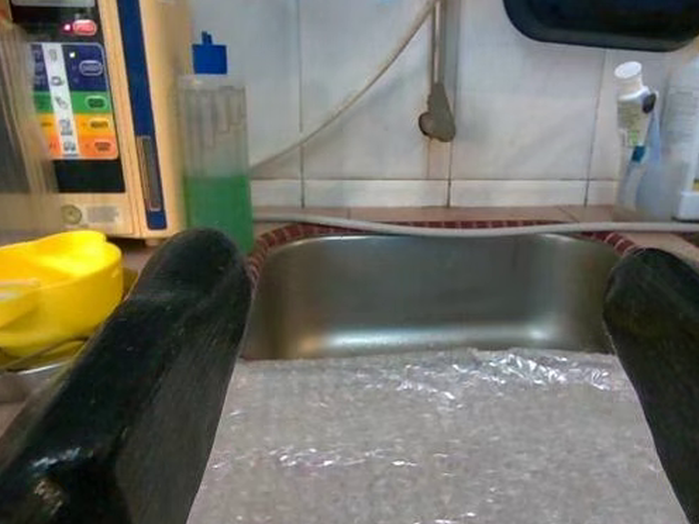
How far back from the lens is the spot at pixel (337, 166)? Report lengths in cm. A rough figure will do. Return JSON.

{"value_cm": 71}

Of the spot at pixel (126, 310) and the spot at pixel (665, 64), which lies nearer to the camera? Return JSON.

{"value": "spot at pixel (126, 310)"}

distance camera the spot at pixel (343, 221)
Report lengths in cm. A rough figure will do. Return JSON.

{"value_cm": 65}

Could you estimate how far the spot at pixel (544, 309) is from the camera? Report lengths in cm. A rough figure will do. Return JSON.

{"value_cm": 68}

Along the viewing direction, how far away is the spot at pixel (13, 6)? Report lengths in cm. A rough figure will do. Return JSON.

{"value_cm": 47}

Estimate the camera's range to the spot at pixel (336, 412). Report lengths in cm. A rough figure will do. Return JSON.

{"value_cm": 30}

